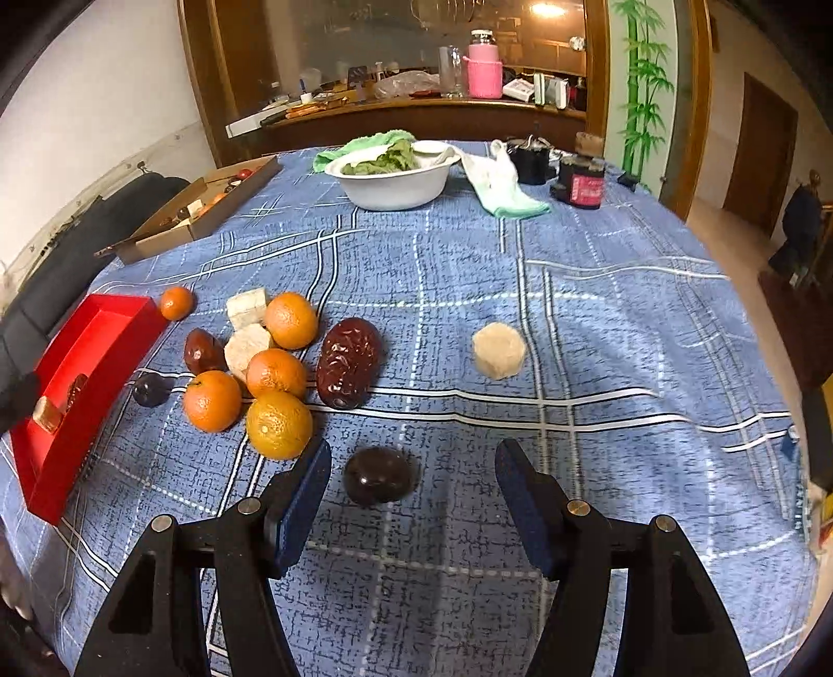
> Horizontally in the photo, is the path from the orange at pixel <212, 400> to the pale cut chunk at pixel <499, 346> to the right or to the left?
right
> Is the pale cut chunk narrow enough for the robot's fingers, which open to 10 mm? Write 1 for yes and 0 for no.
0
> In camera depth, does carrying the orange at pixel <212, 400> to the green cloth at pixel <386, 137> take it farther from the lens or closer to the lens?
farther
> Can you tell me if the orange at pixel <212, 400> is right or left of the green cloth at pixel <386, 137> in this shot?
left
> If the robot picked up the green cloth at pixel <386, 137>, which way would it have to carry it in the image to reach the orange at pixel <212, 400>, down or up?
down
